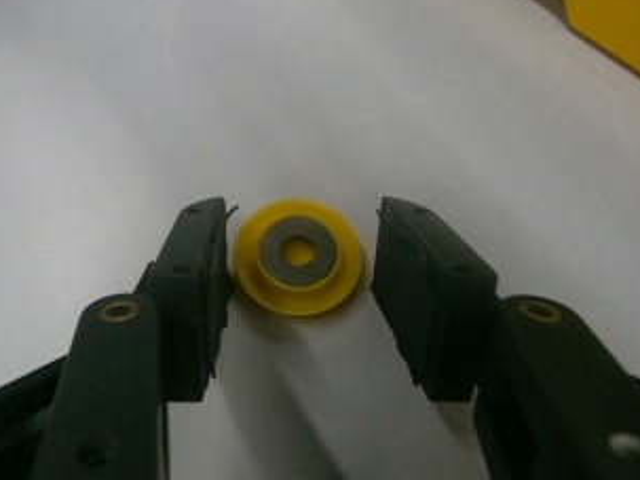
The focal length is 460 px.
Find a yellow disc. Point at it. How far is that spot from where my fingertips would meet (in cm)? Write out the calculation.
Where the fingertips would meet: pixel (301, 252), depth ≈ 11.2 cm
Yellow disc: pixel (298, 252), depth ≈ 10.3 cm
Forward = object depth − fingertip depth = 10.3 − 11.2 = -0.9 cm
Right of the fingertips ≈ -0.1 cm
Down from the fingertips ≈ -0.1 cm
Straight-line distance = √(forward² + right² + down²) = √((-0.9)² + (-0.1)² + (-0.1)²) = 0.9 cm
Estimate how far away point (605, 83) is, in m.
0.138
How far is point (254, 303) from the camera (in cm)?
10.6
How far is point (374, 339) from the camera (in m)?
0.102
